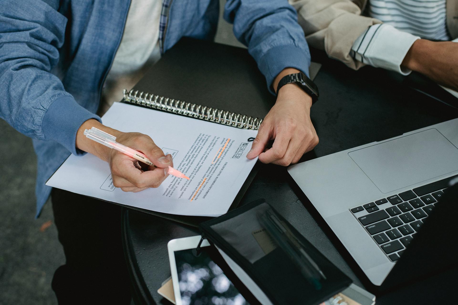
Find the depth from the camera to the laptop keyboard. 57cm
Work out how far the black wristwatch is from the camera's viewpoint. 73cm
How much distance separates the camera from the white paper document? 65cm
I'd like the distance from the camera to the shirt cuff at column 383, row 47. 79cm
